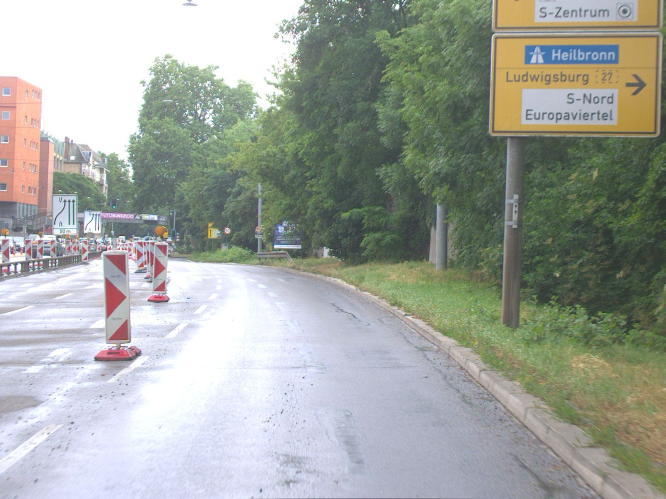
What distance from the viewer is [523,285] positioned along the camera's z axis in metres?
26.5

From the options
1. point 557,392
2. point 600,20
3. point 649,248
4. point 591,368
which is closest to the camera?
point 557,392

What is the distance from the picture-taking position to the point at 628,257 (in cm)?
2534

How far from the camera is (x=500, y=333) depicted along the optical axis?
17824mm

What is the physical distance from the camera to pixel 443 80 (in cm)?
3667

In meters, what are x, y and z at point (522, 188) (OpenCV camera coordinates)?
(3.90, -1.26, 29.26)

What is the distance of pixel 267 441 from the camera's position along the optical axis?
33.2 feet

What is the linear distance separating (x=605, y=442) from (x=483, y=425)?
6.78 ft

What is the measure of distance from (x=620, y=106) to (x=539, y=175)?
39.1 ft

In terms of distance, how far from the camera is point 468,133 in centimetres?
3101

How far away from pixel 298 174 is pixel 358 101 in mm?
15469

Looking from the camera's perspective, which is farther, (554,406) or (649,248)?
(649,248)

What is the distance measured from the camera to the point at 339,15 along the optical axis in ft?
167

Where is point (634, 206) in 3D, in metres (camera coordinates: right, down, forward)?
(5.46, -0.79, 25.76)

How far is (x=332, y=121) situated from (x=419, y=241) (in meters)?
6.50

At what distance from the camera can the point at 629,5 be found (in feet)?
62.6

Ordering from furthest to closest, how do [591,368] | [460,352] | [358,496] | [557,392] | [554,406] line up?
[460,352] > [591,368] > [557,392] > [554,406] > [358,496]

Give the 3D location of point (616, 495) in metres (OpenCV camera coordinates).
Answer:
(1.59, 1.37, 7.96)

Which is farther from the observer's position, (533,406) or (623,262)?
(623,262)

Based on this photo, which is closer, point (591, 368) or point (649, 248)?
point (591, 368)

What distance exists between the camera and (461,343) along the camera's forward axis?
18.3 m

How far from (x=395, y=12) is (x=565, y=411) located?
41.7 metres

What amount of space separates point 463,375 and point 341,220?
4280 centimetres
